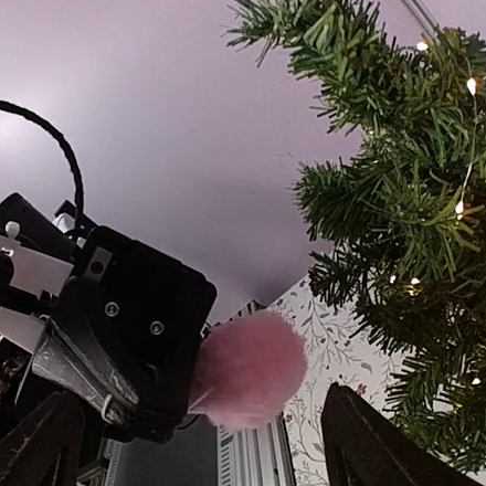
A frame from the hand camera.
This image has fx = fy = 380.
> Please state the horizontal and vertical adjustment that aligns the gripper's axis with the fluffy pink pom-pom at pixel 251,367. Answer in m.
Right by 0.024 meters, down by 0.038 meters.
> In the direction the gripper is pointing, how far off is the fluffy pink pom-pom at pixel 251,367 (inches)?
2.0 inches.
